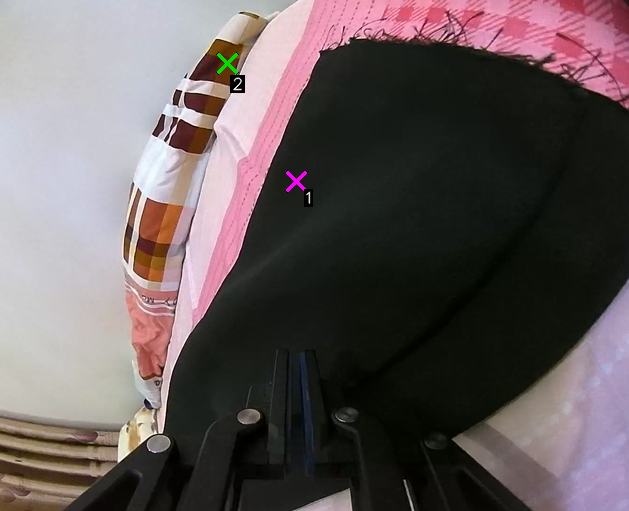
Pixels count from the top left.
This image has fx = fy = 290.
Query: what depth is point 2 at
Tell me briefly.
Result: Point 2 has a depth from the camera of 0.390m.
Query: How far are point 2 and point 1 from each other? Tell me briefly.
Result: The estimated distance from point 1 to point 2 is 0.366m.
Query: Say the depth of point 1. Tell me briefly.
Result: In camera coordinates, point 1 has a depth of 0.184m.
